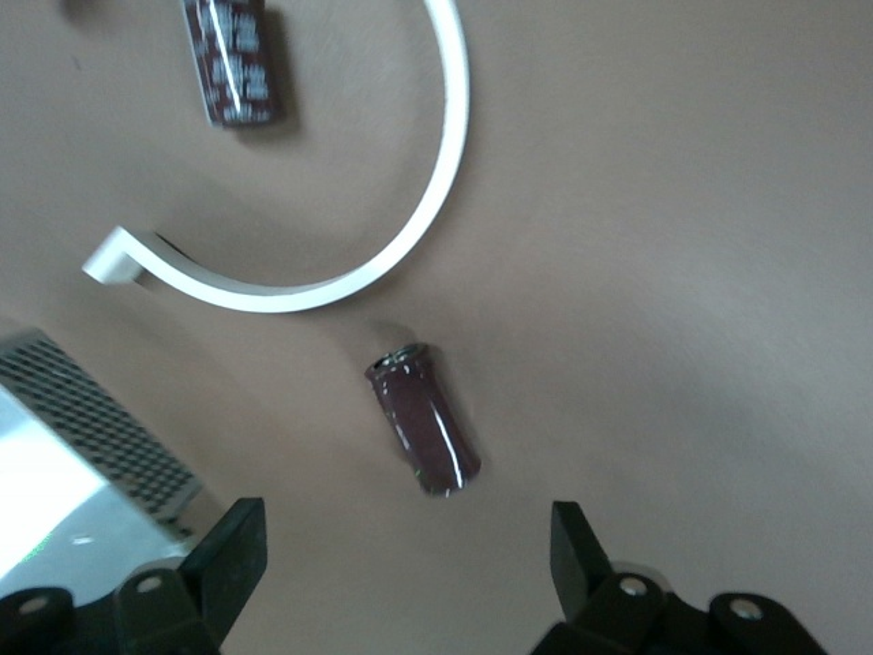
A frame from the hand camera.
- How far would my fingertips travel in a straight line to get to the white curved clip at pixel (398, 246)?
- 10.8 cm from the fingertips.
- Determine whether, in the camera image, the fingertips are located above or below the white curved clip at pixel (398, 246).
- The fingertips appear below the white curved clip at pixel (398, 246) in the camera image.
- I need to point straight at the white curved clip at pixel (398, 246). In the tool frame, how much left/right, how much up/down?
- Shift 0.7 cm left and 9.3 cm up.
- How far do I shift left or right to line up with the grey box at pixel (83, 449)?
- Approximately 14.1 cm left.
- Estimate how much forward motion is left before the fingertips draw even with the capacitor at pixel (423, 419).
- Around 6.7 cm to go.
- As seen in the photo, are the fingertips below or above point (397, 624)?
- The fingertips appear above point (397, 624) in the photo.
